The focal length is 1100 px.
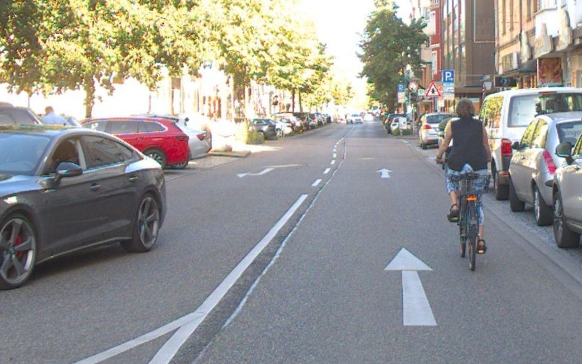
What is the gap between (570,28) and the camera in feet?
97.9

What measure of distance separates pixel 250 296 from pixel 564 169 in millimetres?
4784

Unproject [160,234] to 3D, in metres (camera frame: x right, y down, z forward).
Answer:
(-1.49, 0.57, 12.89)

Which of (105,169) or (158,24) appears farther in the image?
(158,24)

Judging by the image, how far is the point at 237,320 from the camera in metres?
8.38

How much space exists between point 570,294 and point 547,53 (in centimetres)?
3204

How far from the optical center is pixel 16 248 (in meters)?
10.1

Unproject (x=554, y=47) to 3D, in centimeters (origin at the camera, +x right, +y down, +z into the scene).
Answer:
(814, -394, 3331)

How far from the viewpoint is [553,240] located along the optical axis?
521 inches

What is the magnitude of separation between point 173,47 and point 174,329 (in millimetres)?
30913

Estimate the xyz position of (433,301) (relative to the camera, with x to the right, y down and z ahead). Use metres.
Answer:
(1.19, 0.95, 9.13)

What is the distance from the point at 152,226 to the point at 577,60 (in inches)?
966

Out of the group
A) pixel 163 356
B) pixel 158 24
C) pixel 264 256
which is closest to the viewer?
pixel 163 356

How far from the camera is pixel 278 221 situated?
1597cm

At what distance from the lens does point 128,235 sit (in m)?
12.3

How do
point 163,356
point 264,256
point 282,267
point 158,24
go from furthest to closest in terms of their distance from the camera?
point 158,24, point 264,256, point 282,267, point 163,356

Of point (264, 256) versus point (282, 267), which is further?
point (264, 256)

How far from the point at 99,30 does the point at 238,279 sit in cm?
2788

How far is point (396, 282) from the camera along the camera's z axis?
10.1 metres

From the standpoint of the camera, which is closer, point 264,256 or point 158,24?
point 264,256

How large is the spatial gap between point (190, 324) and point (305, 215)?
8999 mm

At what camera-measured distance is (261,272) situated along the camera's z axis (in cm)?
1089

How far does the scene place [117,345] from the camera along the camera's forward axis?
7.43m
